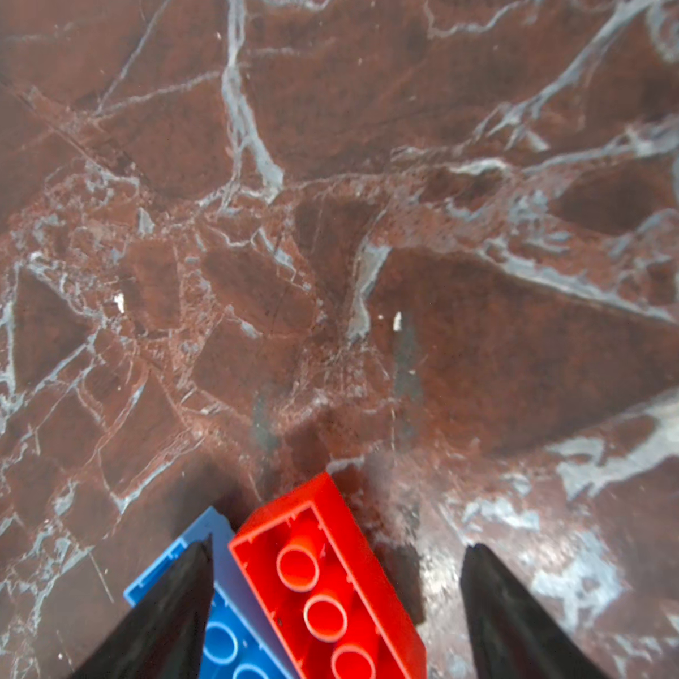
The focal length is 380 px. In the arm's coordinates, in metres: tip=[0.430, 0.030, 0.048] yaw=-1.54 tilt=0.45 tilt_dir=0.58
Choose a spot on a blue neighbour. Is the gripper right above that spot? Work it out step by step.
Blue neighbour: at (226, 640)
Going straight down, the gripper lands at: (342, 521)
Gap right in the picture ≈ -0.038 m
Gap up in the picture ≈ -0.042 m
Picture right, in the arm's axes = (cos(yaw), sin(yaw)) = (cos(-1.54), sin(-1.54)) = (0.031, -1.000)
Picture up, in the arm's axes = (-sin(yaw), cos(yaw)) = (1.000, 0.031)
Move = gap right * picture right + gap up * picture up = -0.038 * (0.031, -1.000) + (-0.042) * (1.000, 0.031) = (-0.043, 0.037) m
New position = tip + move = (0.430, 0.030) + (-0.043, 0.037) = (0.387, 0.067) m
Distance to move = sqrt((-0.043)^2 + 0.037^2) = 0.057 m
Lined up (within 0.02 m)? 0.057 >= 0.02, so no
